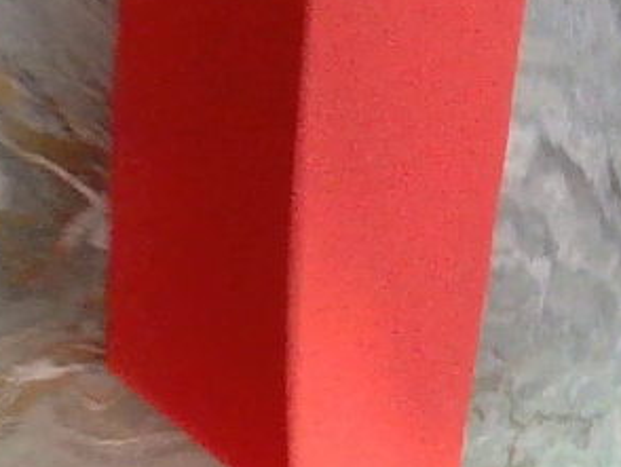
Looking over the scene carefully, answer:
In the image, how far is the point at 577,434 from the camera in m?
0.274

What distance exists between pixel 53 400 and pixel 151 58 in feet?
0.172

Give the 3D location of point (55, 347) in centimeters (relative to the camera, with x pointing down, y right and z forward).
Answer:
(1.7, -3.7, 12.1)

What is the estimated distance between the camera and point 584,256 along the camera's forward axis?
23.9 cm

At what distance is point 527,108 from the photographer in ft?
0.640

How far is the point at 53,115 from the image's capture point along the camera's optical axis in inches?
4.39

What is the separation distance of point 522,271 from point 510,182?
2.9 centimetres

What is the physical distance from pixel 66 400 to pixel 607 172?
16.9 cm

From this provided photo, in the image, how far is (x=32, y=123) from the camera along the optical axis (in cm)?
11.0

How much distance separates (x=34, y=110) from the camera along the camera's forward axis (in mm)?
110

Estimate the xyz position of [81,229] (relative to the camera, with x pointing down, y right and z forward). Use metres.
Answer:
(-0.001, -0.033, 0.119)

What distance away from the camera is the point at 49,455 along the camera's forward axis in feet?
0.411

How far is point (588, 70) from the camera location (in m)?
0.211

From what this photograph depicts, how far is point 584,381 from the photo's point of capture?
266 mm

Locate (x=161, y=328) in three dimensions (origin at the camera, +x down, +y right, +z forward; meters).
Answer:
(0.014, -0.022, 0.123)
